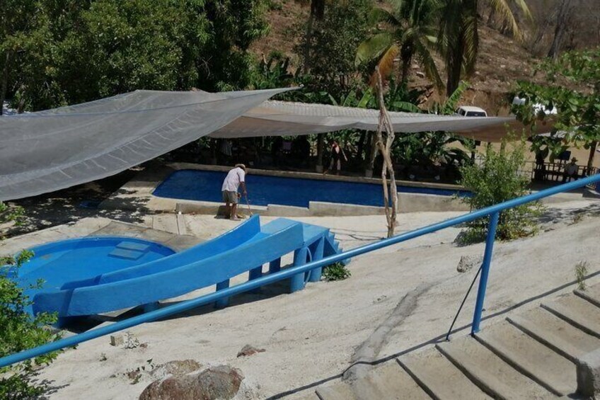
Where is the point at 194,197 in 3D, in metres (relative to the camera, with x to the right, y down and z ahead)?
(-2.85, -0.08, 18.14)

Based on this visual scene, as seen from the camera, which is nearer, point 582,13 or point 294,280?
point 294,280

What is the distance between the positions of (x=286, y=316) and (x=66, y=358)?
2.58m

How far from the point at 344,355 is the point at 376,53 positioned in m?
19.4

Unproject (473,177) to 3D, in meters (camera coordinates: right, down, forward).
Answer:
(2.85, -0.37, 10.95)

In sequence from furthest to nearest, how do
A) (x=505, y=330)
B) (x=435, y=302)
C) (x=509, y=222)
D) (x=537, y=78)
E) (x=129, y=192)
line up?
(x=537, y=78)
(x=129, y=192)
(x=509, y=222)
(x=435, y=302)
(x=505, y=330)

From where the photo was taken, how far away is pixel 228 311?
30.4 feet

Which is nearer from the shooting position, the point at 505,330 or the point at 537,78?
the point at 505,330

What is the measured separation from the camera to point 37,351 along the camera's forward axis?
12.5 ft

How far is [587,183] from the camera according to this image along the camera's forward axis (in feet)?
17.3

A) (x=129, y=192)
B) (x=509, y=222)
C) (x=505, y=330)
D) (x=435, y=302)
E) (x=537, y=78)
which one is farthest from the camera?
(x=537, y=78)

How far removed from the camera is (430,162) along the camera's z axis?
2070cm

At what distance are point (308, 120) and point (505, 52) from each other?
29.7m

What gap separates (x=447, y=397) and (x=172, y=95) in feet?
32.9

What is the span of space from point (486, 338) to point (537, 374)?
1.69 ft

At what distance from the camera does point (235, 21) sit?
18891 mm

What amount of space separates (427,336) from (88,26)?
11.5m

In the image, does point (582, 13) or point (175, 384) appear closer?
point (175, 384)

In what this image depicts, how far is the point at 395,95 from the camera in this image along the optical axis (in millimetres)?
20984

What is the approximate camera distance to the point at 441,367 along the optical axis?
4527 millimetres

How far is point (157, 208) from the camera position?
52.0 feet

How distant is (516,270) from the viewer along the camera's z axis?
249 inches

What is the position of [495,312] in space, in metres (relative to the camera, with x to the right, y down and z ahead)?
(1.51, 0.87, 5.16)
